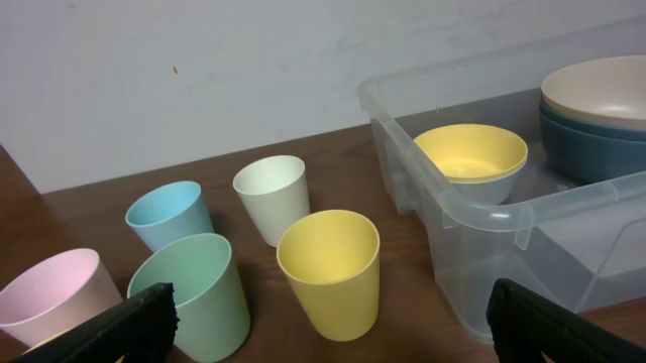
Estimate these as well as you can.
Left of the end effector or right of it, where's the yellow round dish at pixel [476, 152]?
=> right
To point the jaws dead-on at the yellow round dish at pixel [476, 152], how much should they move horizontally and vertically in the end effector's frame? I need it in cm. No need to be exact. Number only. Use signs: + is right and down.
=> [18, 6]
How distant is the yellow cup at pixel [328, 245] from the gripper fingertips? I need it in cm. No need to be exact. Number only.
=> 19
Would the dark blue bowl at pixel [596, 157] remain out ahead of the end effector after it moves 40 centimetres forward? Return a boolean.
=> False
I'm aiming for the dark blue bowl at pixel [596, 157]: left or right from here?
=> right
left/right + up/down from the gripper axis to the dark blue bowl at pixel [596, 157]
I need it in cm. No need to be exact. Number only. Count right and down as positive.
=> [26, 4]
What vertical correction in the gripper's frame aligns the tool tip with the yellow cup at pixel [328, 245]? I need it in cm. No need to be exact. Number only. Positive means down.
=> 10
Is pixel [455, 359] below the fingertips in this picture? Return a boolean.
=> True
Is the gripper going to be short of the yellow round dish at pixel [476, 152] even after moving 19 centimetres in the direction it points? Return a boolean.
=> True
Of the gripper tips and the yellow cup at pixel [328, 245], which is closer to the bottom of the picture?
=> The gripper tips
